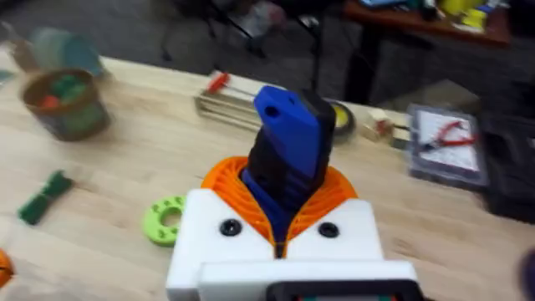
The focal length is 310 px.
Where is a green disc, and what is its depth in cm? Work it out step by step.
Position in the image: (162, 233)
Opposite edges: (156, 243), (167, 197)
Apparent size = sqrt((167 - 156)^2 + (243 - 197)^2) = 47 px
Real size ≈ 8.0 cm
Depth = focal length * real size / apparent size = 310 * 8.0 / 47 = 52.8 cm
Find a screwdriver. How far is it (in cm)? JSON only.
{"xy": [220, 82], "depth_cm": 69.4}
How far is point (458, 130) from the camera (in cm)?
62.2
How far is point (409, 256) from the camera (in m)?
0.478
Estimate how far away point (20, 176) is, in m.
0.589
